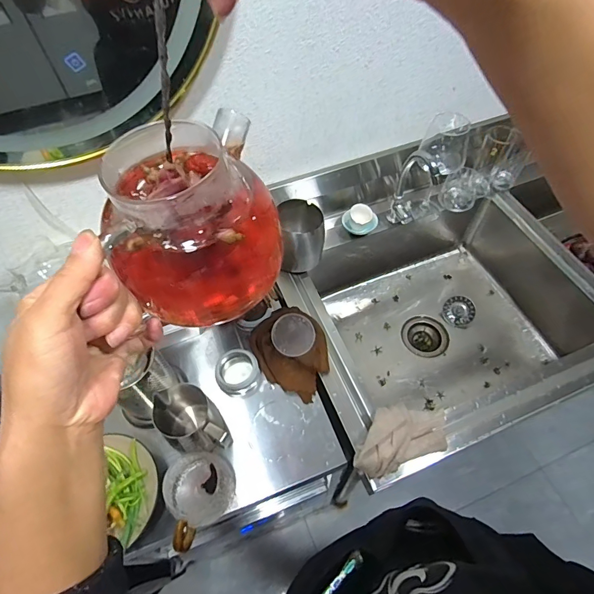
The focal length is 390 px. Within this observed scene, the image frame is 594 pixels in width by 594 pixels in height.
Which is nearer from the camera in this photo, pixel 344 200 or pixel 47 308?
pixel 47 308

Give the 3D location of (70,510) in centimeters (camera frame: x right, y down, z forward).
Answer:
(-12.7, 12.0, 21.8)

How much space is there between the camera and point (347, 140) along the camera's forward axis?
31.80 inches

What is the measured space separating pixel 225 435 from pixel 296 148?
55.0 centimetres

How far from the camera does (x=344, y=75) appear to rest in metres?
0.677

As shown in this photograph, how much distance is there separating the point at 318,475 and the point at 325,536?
0.732 m

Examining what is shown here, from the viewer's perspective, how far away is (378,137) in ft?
2.751

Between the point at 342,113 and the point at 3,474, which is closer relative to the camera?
the point at 3,474

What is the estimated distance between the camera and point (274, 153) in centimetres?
76.3

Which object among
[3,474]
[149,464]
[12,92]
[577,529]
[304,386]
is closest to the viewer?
[3,474]

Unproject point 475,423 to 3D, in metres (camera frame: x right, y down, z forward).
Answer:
(0.299, 0.212, 0.655)

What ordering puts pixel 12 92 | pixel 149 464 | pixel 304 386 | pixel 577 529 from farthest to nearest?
pixel 12 92 > pixel 577 529 > pixel 304 386 > pixel 149 464

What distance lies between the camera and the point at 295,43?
614 mm

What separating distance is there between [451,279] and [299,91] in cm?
63.5

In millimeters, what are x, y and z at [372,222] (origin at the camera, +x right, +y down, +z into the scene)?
(167, -164, 860)

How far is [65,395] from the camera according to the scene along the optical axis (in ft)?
0.671

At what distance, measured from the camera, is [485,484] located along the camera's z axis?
1.255 meters

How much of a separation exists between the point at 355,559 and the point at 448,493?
97.9 cm

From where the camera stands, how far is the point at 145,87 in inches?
21.80

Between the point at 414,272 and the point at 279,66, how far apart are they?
623 mm

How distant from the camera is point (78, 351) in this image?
0.209 metres

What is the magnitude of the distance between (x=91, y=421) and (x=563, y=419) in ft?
4.739

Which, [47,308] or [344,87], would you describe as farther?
[344,87]
